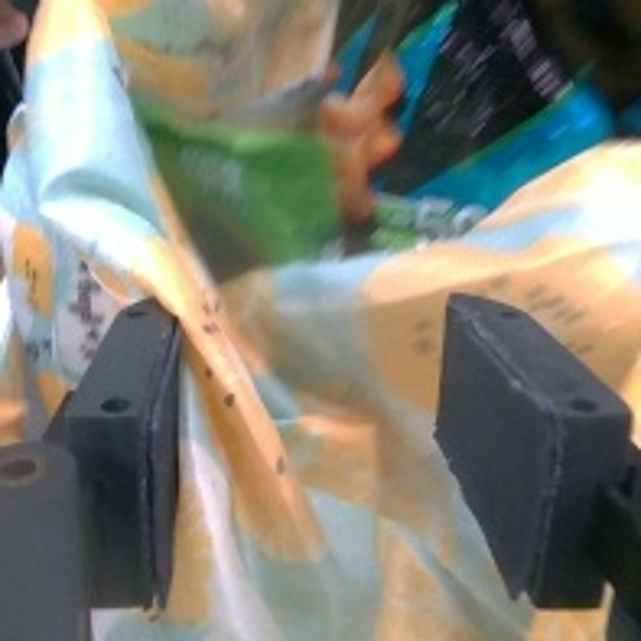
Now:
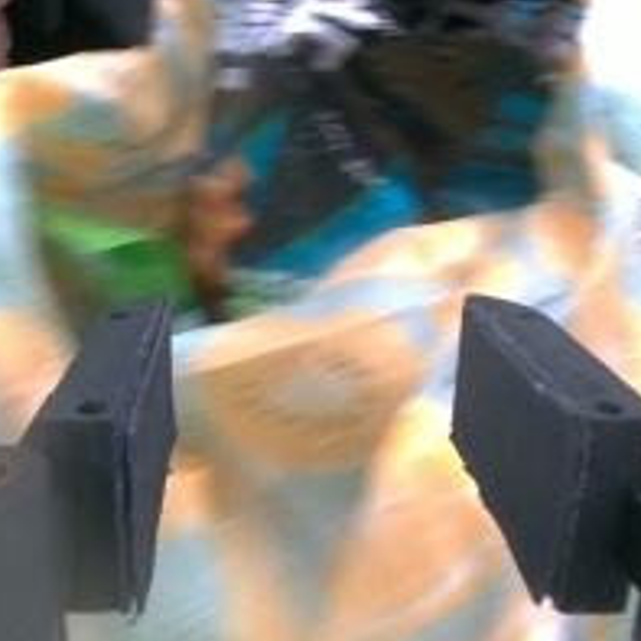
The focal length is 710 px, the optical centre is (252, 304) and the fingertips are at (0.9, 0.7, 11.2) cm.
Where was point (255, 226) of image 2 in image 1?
[407, 146]
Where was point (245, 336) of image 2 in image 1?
[419, 268]
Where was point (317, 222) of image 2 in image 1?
[487, 142]
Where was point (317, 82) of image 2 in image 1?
out of view
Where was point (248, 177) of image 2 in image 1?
[398, 86]
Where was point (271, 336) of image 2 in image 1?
[453, 268]
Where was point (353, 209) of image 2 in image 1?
[532, 126]
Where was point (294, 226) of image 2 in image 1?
[458, 146]
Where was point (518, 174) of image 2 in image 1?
out of view
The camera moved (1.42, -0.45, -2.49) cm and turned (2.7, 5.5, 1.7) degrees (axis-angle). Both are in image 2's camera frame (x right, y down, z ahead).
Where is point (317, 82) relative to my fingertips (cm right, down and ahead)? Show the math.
Match in image 1: out of view, so can't triangulate
Depth by eye: about 17.4 cm
Right of the camera = (x - centre x) * depth / focal length = (317 - 252) * 17.4 / 710 = 1.6 cm
Down from the camera = (y - centre y) * depth / focal length = (82 - 304) * 17.4 / 710 = -5.4 cm
From the fingertips = (right, down, depth) - fingertips = (1.6, -5.4, 17.4) - (0.9, 0.7, 11.2) = (0.7, -6.1, 6.2) cm
Would closing now pinch that exact spot? no
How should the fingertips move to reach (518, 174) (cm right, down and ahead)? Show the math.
Match in image 1: out of view, so can't triangulate
Depth by eye: about 18.3 cm
Right of the camera = (x - centre x) * depth / focal length = (518 - 252) * 18.3 / 710 = 6.9 cm
Down from the camera = (y - centre y) * depth / focal length = (174 - 304) * 18.3 / 710 = -3.4 cm
From the fingertips = (right, down, depth) - fingertips = (6.9, -3.4, 18.3) - (0.9, 0.7, 11.2) = (6.0, -4.1, 7.1) cm
Would closing now pinch that exact spot? no
